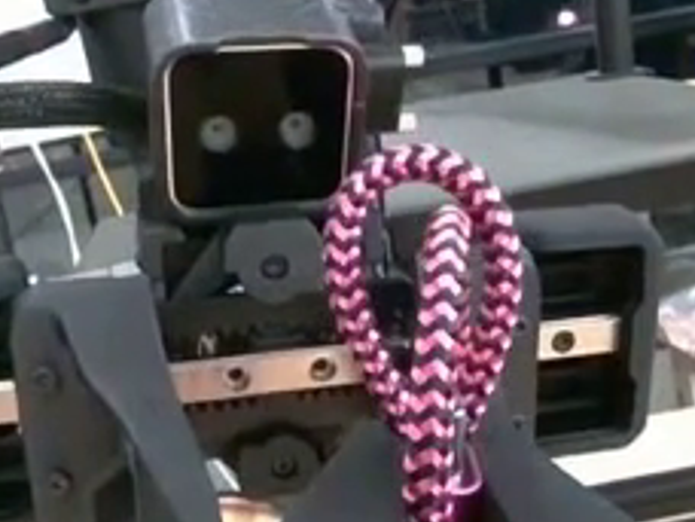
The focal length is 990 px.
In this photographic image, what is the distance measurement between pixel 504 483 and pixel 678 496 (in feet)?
1.736

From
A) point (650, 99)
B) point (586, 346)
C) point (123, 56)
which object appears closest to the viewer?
point (586, 346)

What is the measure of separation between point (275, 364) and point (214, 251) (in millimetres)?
28

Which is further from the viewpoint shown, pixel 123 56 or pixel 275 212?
pixel 123 56

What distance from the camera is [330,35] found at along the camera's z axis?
0.207 m

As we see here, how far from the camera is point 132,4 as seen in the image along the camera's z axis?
0.811 ft

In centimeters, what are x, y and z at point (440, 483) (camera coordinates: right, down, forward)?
(0.8, 2.0, 8.8)

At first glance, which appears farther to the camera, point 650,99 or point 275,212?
point 650,99

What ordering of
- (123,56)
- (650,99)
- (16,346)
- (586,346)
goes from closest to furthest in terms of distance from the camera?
(16,346) < (586,346) < (123,56) < (650,99)

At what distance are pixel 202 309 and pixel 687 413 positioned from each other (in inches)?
22.29

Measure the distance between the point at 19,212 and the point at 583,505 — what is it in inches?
131.67

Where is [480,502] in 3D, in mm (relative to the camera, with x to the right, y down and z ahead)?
(12, 21, 86)

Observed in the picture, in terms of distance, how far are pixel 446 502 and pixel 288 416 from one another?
11.5 centimetres

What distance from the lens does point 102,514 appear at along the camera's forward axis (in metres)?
0.192

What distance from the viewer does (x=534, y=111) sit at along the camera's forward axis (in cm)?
122.1

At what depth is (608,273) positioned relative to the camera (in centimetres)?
22.5

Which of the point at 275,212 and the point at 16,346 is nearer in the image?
the point at 16,346

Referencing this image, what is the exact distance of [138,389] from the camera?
0.180m

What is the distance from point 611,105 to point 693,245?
2211 millimetres

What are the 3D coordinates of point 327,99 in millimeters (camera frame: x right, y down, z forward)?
(-4, -35, 215)

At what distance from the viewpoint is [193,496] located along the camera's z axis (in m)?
0.165

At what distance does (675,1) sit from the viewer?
3.306 meters

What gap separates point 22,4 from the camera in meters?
2.790
